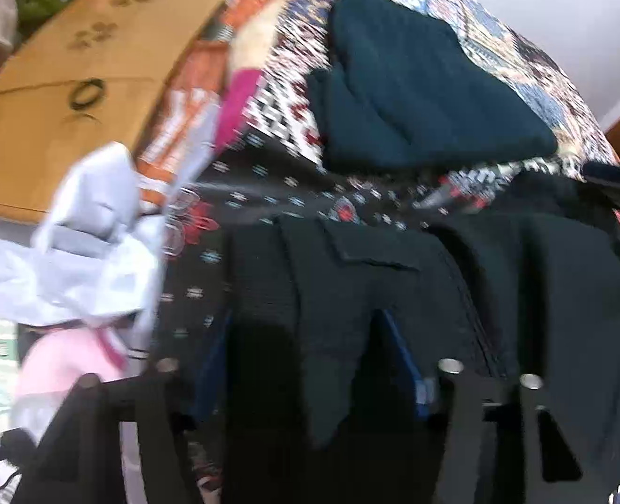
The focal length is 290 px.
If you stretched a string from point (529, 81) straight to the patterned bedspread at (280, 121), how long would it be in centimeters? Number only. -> 38.9
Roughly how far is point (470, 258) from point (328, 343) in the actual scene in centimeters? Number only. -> 9.1
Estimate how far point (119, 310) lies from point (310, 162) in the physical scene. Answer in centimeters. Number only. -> 17.0
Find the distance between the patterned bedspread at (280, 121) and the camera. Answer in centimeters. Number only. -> 18.2
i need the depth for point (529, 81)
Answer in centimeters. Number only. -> 27.5
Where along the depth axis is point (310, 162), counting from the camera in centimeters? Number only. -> 18.0
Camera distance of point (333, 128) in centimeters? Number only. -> 19.4
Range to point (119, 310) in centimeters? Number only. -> 17.1
